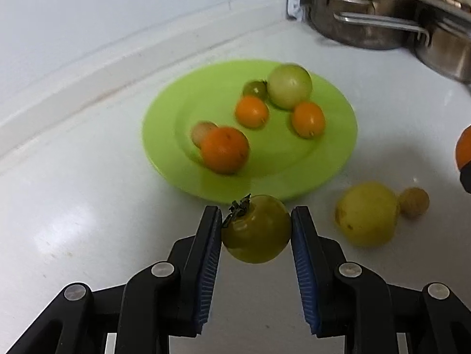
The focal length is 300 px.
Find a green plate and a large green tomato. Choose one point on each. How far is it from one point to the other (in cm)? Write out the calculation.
Green plate: at (173, 120), depth ≈ 31.0 cm
Large green tomato: at (289, 86), depth ≈ 30.9 cm
Offset in the image plane ≈ 13.0 cm
Depth offset = 31.0 − 30.9 = 0.1 cm
Distance = √(offset in the image plane² + depth offset²) = √(13.0² + 0.1²) = 13.0 cm
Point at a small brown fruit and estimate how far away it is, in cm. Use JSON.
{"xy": [414, 202], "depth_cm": 22.1}
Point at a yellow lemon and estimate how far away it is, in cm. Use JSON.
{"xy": [367, 214], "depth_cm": 19.3}
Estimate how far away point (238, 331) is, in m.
0.170
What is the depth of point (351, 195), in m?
0.207
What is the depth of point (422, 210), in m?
0.220
